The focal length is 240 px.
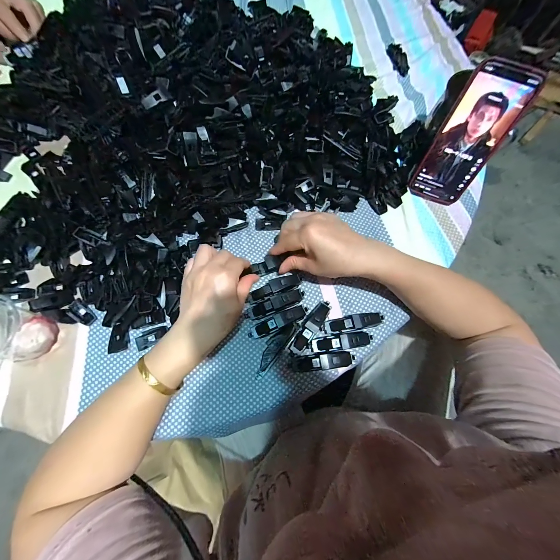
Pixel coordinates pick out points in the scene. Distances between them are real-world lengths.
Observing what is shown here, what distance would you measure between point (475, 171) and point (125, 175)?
49.0cm

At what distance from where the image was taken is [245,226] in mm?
359

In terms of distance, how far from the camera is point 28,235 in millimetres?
339

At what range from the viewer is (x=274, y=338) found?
1.023 ft

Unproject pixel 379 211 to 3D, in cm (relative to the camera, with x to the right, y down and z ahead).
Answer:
(15.0, -10.3, 37.0)

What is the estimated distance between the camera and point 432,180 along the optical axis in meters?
0.367

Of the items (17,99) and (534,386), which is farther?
(17,99)

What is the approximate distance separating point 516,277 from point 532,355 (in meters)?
1.349

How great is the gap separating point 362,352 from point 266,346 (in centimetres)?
12.3

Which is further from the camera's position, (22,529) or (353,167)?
(353,167)

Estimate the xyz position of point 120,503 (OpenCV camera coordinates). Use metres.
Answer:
(-0.142, 0.199, 0.217)

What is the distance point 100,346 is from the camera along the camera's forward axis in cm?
31.0

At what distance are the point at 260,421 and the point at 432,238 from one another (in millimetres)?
345

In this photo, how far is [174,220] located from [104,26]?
0.335 meters

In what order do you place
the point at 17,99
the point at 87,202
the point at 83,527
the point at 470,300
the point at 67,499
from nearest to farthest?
the point at 83,527
the point at 67,499
the point at 470,300
the point at 87,202
the point at 17,99

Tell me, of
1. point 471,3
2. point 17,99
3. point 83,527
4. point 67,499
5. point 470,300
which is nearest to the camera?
point 83,527

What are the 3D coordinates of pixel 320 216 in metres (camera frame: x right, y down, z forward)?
(0.046, -0.072, 0.276)

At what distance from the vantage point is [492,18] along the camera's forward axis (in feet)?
5.577

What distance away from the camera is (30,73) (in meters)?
0.421

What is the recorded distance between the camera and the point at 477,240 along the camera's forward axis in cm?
121.1

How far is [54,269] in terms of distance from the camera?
32.9 centimetres

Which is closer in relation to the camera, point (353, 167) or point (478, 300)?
point (478, 300)

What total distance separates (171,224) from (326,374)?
285 millimetres
